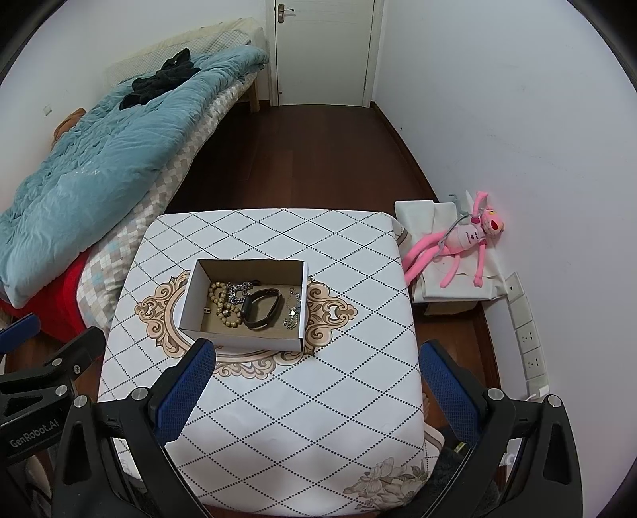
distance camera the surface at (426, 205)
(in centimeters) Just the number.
85.8
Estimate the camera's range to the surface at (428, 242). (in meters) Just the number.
0.768
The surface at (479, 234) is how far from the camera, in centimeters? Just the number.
68.6
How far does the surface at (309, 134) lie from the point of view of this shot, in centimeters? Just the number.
154.6
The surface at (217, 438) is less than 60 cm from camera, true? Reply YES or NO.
YES
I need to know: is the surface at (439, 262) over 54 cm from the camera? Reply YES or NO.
YES
